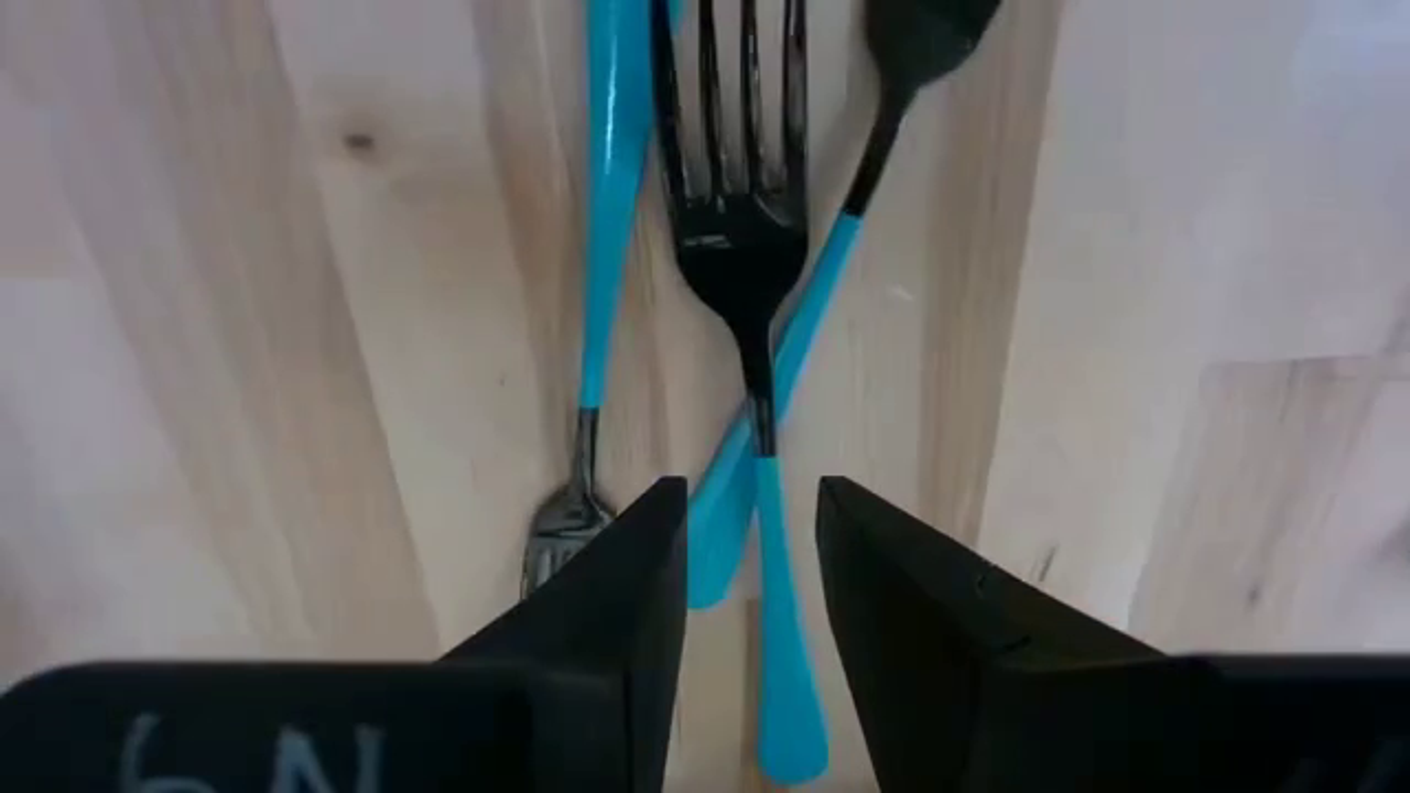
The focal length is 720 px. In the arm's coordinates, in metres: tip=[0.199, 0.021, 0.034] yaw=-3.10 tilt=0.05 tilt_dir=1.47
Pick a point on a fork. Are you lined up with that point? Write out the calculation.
Fork: pixel (736, 223)
Where the gripper would land: (753, 397)
Gap right in the picture ~ -0.005 m
Gap up in the picture ~ 0.035 m
Picture right, in the arm's axes = (cos(yaw), sin(yaw)) = (cos(-3.10), sin(-3.10)) = (-0.999, -0.042)
Picture up, in the arm's axes = (-sin(yaw), cos(yaw)) = (0.042, -0.999)
Move = gap right * picture right + gap up * picture up = -0.005 * (-0.999, -0.042) + 0.035 * (0.042, -0.999) = (0.006, -0.035) m
Target = tip + move = (0.199, 0.021) + (0.006, -0.035) = (0.205, -0.014) m
Length of the move = sqrt(0.006**2 + (-0.035)**2) = 0.036 m
Lined up (within 0.02 m)? 0.036 >= 0.02, so no
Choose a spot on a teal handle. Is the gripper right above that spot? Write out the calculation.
Teal handle: pixel (721, 498)
Where the gripper would land: (753, 397)
Gap right in the picture ~ -0.006 m
Gap up in the picture ~ -0.026 m
Picture right, in the arm's axes = (cos(yaw), sin(yaw)) = (cos(-3.10), sin(-3.10)) = (-0.999, -0.042)
Picture up, in the arm's axes = (-sin(yaw), cos(yaw)) = (0.042, -0.999)
Move = gap right * picture right + gap up * picture up = -0.006 * (-0.999, -0.042) + (-0.026) * (0.042, -0.999) = (0.005, 0.026) m
Target = tip + move = (0.199, 0.021) + (0.005, 0.026) = (0.204, 0.047) m
Length of the move = sqrt(0.005**2 + 0.026**2) = 0.026 m
Lined up (within 0.02 m)? 0.026 >= 0.02, so no
